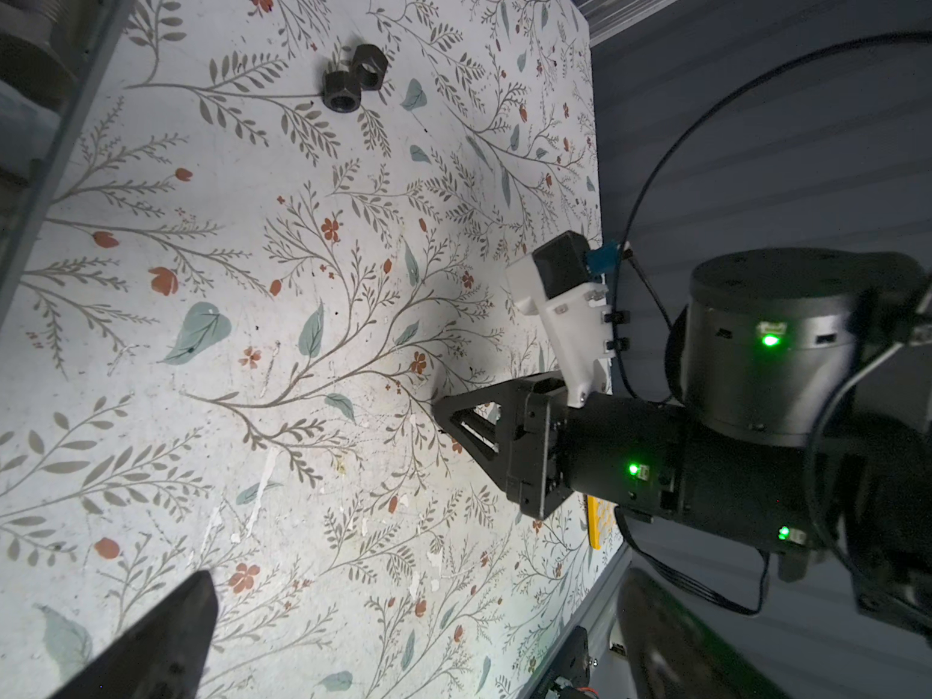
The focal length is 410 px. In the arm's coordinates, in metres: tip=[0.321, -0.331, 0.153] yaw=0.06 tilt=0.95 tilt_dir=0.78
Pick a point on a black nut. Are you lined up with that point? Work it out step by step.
Black nut: pixel (370, 61)
Spot straight below the gripper: (195, 501)
Gap right in the picture ≈ 0.076 m
Gap up in the picture ≈ 0.233 m
Picture right, in the arm's axes = (cos(yaw), sin(yaw)) = (cos(0.06), sin(0.06)) = (0.998, 0.060)
Picture up, in the arm's axes = (-sin(yaw), cos(yaw)) = (-0.060, 0.998)
Move = gap right * picture right + gap up * picture up = 0.076 * (0.998, 0.060) + 0.233 * (-0.060, 0.998) = (0.062, 0.237) m
Goal = tip + move = (0.321, -0.331) + (0.062, 0.237) = (0.383, -0.094) m
Length of the move = sqrt(0.062^2 + 0.237^2) = 0.245 m
Lined up (within 0.02 m)? 0.245 >= 0.02, so no
